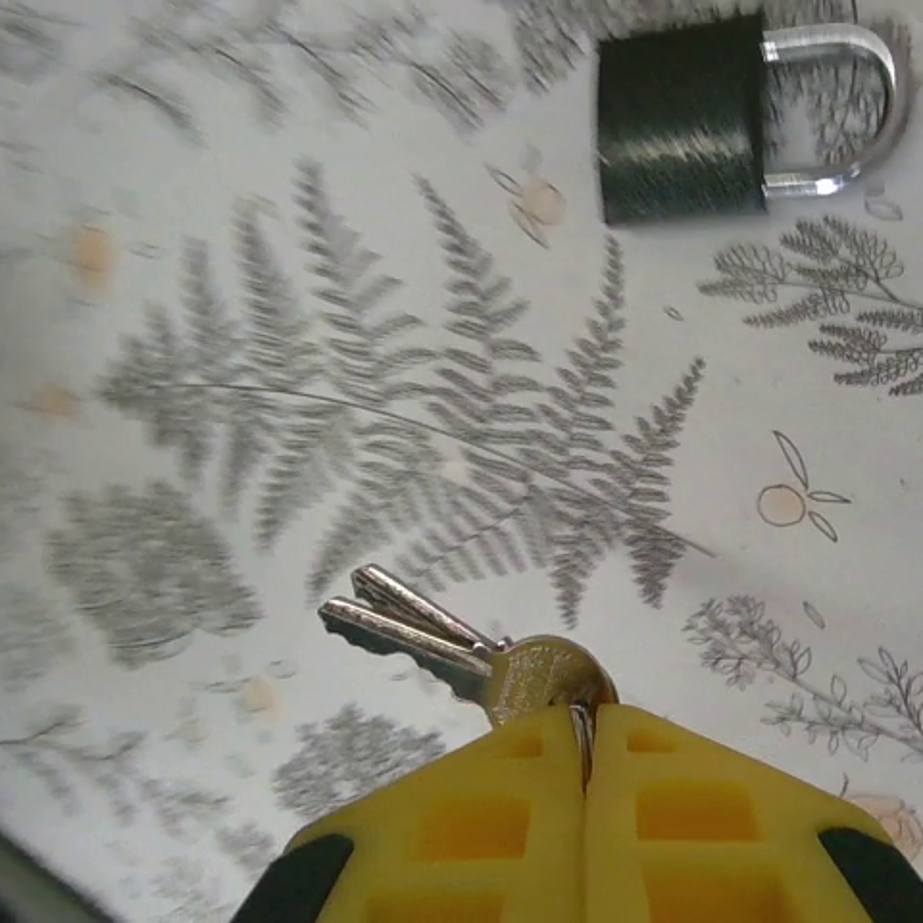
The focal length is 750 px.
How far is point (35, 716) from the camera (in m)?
0.229
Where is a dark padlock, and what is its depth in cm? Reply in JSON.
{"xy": [681, 91], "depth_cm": 12.1}
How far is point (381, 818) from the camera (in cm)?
6.7
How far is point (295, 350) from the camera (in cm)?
17.3
